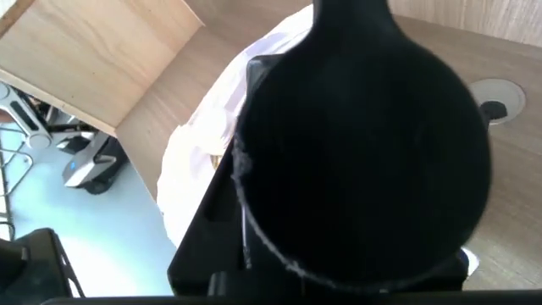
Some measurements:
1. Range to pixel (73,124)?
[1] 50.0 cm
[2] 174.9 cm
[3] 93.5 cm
[2] 174.9 cm
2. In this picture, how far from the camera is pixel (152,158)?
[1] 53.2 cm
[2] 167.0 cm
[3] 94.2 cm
[1] 53.2 cm
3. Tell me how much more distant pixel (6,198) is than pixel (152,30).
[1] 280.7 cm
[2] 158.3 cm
[2] 158.3 cm
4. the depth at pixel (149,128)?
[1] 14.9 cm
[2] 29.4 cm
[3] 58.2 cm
[3] 58.2 cm
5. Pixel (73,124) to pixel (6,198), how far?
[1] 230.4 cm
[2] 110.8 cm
[2] 110.8 cm
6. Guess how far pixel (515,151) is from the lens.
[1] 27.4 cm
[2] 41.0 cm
[1] 27.4 cm
